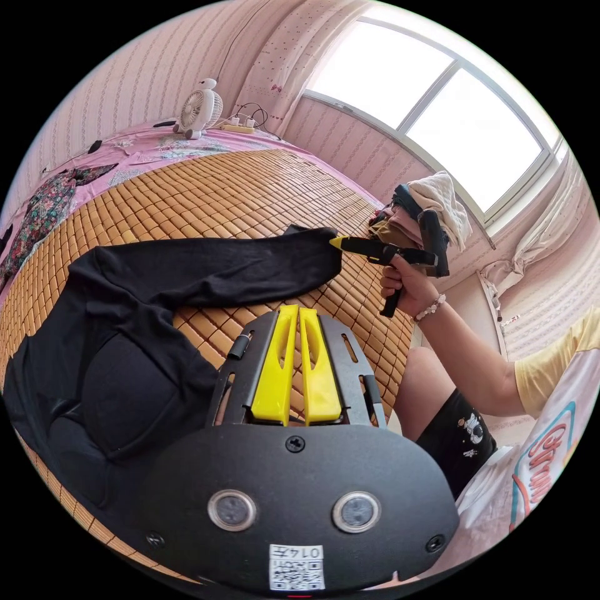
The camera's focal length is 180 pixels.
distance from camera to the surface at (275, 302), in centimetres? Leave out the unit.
26.6
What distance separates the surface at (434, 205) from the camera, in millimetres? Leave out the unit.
371
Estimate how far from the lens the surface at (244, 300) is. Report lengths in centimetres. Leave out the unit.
24.2
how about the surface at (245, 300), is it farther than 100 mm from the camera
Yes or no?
yes
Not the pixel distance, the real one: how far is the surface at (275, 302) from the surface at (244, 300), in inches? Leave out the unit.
1.9
